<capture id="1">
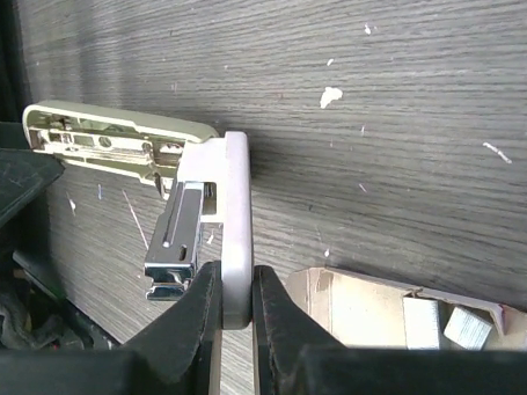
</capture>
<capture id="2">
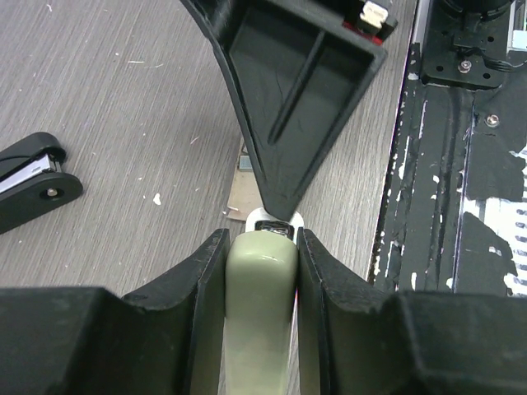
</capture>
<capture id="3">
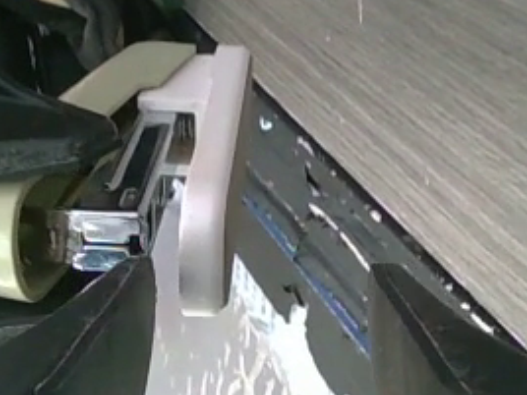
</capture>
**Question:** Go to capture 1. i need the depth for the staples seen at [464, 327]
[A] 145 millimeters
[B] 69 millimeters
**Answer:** [A] 145 millimeters

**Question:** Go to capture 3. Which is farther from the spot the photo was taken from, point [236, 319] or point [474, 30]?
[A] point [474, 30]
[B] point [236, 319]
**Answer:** [B] point [236, 319]

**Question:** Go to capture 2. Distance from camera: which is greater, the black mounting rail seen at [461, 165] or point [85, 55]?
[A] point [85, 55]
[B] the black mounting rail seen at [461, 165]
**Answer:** [A] point [85, 55]

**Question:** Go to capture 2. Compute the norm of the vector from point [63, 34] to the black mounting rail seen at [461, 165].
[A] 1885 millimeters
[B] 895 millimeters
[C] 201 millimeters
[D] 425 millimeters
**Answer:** [D] 425 millimeters

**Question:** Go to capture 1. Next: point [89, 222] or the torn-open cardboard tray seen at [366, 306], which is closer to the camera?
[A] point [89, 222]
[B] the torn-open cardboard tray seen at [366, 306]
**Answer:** [B] the torn-open cardboard tray seen at [366, 306]

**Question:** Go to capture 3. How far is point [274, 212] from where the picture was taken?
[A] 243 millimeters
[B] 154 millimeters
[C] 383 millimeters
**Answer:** [C] 383 millimeters

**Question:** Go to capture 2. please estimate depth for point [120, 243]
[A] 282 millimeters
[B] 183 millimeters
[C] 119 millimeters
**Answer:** [A] 282 millimeters

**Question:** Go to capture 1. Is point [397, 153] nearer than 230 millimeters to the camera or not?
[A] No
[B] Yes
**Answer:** [B] Yes

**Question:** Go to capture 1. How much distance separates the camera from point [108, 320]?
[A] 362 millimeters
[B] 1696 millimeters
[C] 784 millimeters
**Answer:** [A] 362 millimeters

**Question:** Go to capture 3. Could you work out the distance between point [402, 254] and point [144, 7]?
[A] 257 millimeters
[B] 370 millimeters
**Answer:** [A] 257 millimeters

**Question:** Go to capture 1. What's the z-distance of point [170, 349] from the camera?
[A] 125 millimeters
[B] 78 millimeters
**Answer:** [B] 78 millimeters

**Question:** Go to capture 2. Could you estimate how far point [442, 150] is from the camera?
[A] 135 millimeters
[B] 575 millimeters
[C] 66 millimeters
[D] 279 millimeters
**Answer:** [D] 279 millimeters

